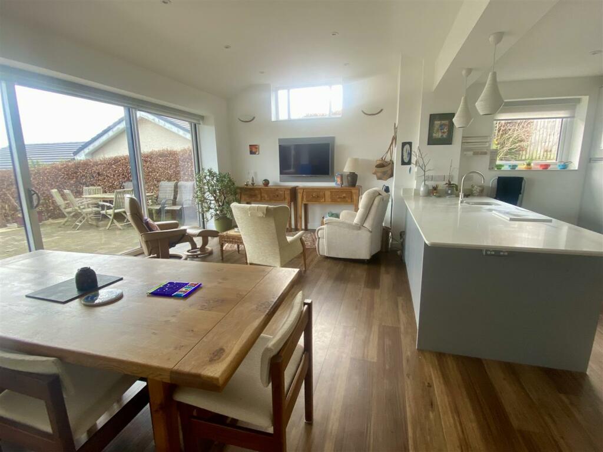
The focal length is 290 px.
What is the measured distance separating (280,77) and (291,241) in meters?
3.10

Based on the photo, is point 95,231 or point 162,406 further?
point 95,231

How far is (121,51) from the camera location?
10.5 ft

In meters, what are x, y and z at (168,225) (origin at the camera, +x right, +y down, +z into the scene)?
(-1.70, -0.01, 3.64)

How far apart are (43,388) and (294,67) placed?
4543mm

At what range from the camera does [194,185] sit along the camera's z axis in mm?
5309

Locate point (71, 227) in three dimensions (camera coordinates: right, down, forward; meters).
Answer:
(-2.67, 0.02, 3.32)

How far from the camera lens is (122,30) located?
9.30ft

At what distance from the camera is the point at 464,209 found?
277 cm

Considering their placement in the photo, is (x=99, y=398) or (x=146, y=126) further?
(x=146, y=126)

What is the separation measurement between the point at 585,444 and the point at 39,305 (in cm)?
241

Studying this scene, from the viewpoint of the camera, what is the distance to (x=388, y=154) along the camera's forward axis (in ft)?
16.2

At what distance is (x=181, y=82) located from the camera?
14.4 ft

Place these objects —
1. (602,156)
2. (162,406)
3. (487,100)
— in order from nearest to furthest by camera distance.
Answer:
1. (162,406)
2. (487,100)
3. (602,156)

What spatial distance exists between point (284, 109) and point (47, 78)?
3.52m

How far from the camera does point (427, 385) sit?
5.40ft

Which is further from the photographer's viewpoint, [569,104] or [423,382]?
[569,104]

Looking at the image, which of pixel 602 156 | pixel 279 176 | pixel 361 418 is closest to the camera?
pixel 361 418

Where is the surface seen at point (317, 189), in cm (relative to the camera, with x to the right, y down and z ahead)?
(28, -65, 509)

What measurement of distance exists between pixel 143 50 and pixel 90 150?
4.39ft

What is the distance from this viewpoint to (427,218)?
2.31m

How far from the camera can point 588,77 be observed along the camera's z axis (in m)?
3.92

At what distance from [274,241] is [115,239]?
2.39 m
